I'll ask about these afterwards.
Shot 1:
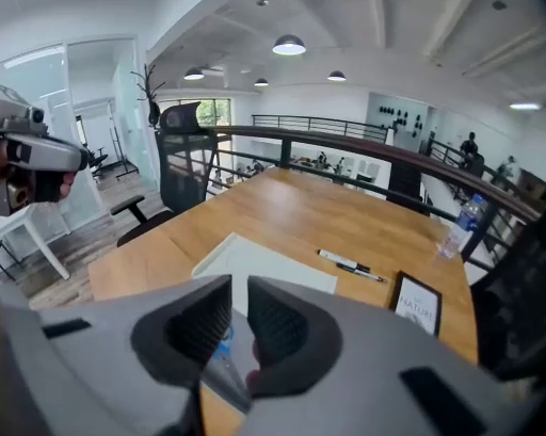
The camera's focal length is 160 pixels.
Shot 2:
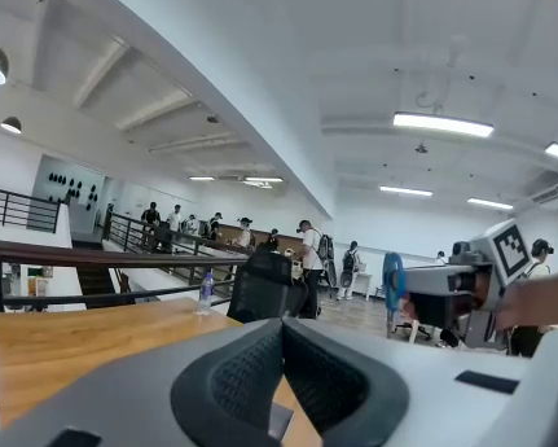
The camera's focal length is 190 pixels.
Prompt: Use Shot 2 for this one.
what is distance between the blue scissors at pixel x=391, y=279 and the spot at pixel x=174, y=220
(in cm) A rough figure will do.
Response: approx. 572 centimetres

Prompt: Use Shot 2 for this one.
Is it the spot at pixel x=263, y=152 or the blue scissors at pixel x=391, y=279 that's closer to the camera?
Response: the blue scissors at pixel x=391, y=279

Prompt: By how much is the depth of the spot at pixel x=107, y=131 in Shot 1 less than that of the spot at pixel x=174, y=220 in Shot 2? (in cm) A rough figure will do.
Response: 281 centimetres

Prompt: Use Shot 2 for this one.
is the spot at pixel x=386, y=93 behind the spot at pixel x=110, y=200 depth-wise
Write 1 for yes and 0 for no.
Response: 0

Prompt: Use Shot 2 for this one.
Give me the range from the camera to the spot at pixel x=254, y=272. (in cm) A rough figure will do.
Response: approx. 127 centimetres

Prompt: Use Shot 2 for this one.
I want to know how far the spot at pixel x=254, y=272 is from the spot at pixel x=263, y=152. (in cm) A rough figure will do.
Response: approx. 142 centimetres

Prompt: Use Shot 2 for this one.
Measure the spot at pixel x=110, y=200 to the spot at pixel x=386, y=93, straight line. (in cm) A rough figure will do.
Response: approx. 725 centimetres

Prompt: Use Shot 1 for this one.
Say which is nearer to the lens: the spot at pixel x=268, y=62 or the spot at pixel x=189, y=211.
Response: the spot at pixel x=189, y=211

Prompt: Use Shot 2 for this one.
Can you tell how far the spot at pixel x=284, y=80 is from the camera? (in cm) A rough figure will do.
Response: approx. 205 centimetres

